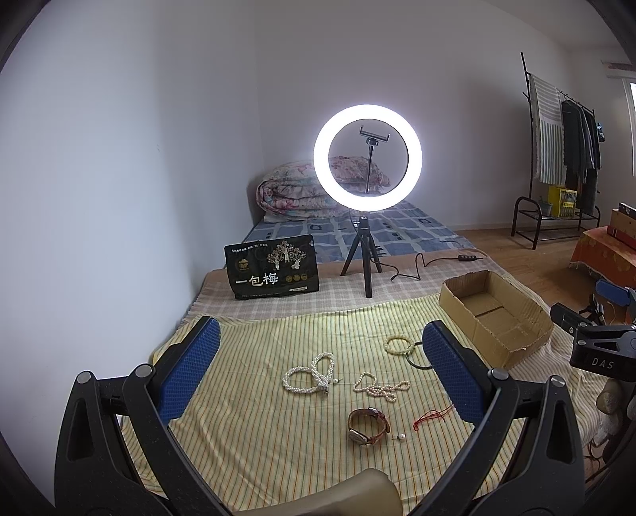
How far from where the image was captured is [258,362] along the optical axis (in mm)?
419

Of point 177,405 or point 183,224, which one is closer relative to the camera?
point 177,405

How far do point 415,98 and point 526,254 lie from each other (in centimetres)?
146.7

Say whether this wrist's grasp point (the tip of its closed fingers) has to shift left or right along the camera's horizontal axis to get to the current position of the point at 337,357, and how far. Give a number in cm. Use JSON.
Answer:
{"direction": "right", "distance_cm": 3.5}

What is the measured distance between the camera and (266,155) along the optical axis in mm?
1691

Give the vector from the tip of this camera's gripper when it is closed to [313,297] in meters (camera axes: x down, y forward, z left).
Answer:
(0.086, 0.497, 0.013)

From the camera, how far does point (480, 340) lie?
1.210 ft

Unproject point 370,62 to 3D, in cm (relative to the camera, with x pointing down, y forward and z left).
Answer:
(-141.6, 140.9, -38.6)

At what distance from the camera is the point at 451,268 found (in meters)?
0.691

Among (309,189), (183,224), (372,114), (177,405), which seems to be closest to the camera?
(177,405)

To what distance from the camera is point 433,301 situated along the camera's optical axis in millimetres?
553

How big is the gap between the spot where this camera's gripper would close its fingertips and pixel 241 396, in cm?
33.2

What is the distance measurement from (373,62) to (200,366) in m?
2.026

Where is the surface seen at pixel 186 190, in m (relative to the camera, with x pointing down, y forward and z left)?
(-0.176, 0.633, 0.390)

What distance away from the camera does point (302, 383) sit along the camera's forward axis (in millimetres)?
375

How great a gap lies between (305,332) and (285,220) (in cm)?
93.9

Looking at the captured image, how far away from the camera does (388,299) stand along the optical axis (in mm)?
581

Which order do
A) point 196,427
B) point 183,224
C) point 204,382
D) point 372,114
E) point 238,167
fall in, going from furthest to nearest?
point 238,167, point 183,224, point 372,114, point 204,382, point 196,427

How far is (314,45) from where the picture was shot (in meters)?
1.357

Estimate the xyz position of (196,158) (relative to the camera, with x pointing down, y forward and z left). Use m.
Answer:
(-0.300, 0.689, 0.397)

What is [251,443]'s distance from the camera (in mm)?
263

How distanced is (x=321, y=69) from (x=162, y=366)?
1942 millimetres

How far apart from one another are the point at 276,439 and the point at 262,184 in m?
1.191

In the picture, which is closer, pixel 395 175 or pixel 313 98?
pixel 313 98

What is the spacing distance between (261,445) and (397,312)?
401mm

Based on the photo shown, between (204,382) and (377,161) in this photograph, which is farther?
(377,161)

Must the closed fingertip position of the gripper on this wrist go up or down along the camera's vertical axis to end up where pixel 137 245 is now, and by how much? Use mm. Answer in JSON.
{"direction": "up", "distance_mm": 46}
